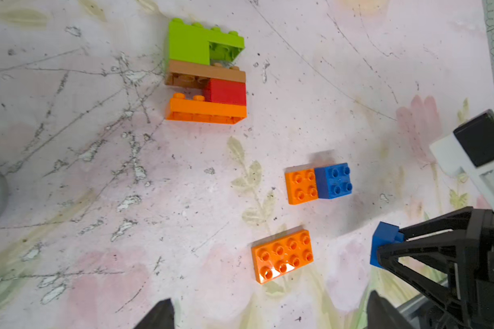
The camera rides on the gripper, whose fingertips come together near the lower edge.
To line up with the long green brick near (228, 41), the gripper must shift left.
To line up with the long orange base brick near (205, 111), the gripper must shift left.
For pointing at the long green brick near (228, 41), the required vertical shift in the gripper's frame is up.
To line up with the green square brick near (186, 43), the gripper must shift left.
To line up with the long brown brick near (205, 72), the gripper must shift left.
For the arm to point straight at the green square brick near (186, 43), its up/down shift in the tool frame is 70 millimeters up.
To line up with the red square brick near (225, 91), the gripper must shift left.
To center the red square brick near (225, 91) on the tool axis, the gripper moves 39 millimeters left and 36 millimeters up.
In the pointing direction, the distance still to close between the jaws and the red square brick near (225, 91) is 165 millimeters.
